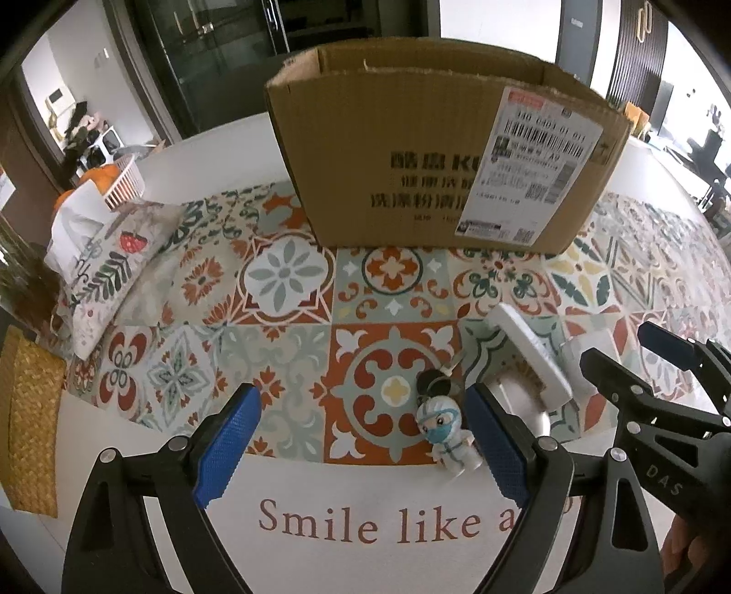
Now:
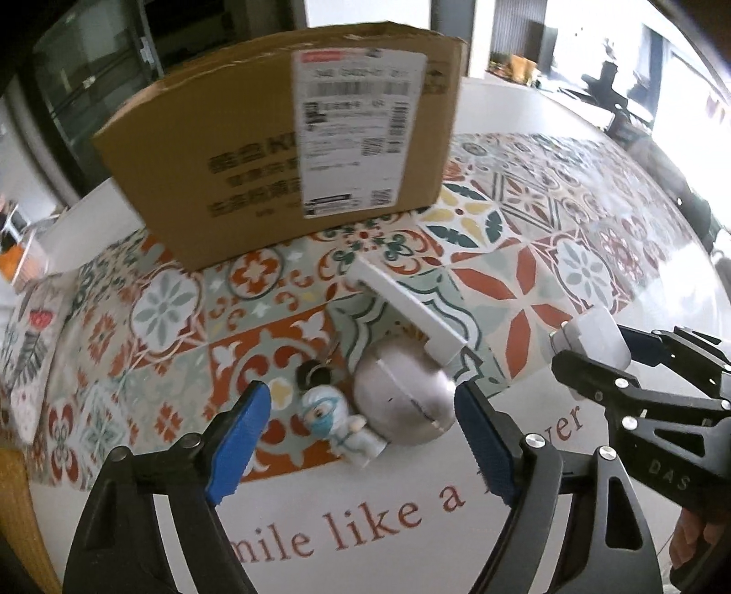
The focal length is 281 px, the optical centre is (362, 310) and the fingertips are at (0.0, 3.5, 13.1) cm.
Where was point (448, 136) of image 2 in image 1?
[594, 202]
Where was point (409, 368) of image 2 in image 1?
[523, 402]
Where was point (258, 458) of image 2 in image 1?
[356, 446]
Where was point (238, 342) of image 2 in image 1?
[364, 332]
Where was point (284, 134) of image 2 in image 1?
[470, 156]
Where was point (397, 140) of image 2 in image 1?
[556, 193]
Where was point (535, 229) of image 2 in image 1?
[633, 302]
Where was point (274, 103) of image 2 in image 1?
[472, 125]
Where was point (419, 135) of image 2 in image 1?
[574, 194]
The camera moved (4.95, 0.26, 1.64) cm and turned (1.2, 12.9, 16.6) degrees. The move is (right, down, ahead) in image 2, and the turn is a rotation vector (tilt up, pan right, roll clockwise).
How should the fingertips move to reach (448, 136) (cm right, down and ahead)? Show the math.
Match in image 1: (594, 202)
Lens distortion: too large to triangulate
Estimated depth ≈ 16.9 cm
Right of the camera ≈ 6.2 cm
Down from the camera ≈ -12.6 cm
From the fingertips = (right, down, depth) − fingertips = (6.2, -12.6, 16.9) − (0.0, 3.5, 13.1) = (6.2, -16.1, 3.8) cm
Would closing now pinch that exact spot? no
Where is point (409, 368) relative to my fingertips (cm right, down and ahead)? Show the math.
Match in image 1: (523, 402)
Lens distortion: too large to triangulate
Estimated depth ≈ 14.2 cm
Right of the camera = (x − centre x) × depth / focal length = (409 − 362) × 14.2 / 281 = 2.4 cm
Down from the camera = (y − centre y) × depth / focal length = (368 − 310) × 14.2 / 281 = 2.9 cm
From the fingertips = (right, down, depth) − fingertips = (2.4, 2.9, 14.2) − (0.0, 3.5, 13.1) = (2.4, -0.6, 1.1) cm
Would closing now pinch that exact spot? maybe
